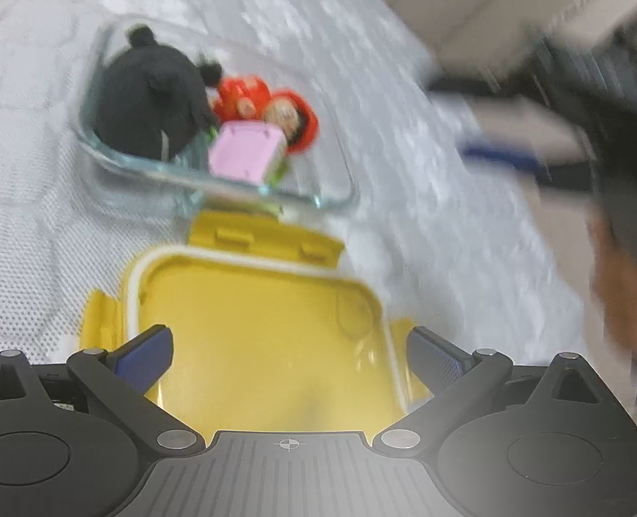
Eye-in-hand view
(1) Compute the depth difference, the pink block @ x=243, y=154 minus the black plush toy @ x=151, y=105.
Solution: 5.3 centimetres
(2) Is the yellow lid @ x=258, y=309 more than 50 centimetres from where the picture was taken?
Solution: no
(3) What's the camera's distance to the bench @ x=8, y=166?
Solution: 15.5 centimetres
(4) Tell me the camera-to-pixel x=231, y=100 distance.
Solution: 24.2 centimetres
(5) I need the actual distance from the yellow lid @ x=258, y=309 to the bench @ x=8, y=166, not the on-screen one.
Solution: 16.9 centimetres
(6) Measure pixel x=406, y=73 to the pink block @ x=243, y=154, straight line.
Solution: 57.9 centimetres
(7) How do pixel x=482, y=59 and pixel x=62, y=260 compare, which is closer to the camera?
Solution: pixel x=62, y=260
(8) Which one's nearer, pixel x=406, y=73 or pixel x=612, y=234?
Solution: pixel x=612, y=234
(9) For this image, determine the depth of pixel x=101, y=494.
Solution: 4.3 centimetres
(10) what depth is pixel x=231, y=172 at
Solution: 21.7 centimetres
